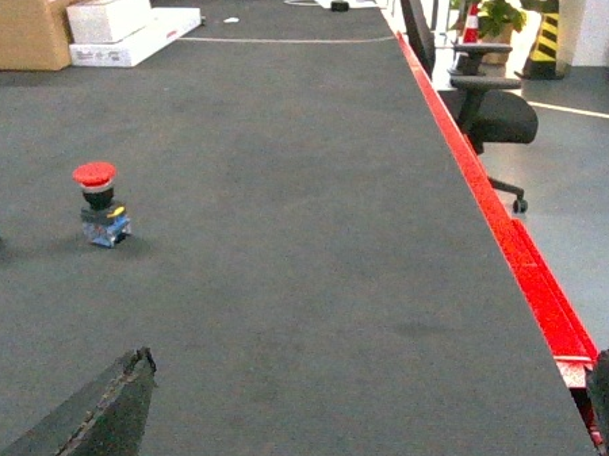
The camera's distance to the spot at pixel 439,141 comes out to 83.3 centimeters.
The distance between the lens and the spot at pixel 195,146 is 81.1 centimeters.
The depth of the spot at pixel 99,345 is 42.9 centimeters.
The estimated depth of the spot at pixel 234,334 from the camera is 43.9 centimeters.
The camera sees the spot at pixel 579,348 at a depth of 42.3 centimeters.
The depth of the spot at pixel 271,351 is 42.2 centimeters.
The depth of the spot at pixel 455,292 is 48.9 centimeters.
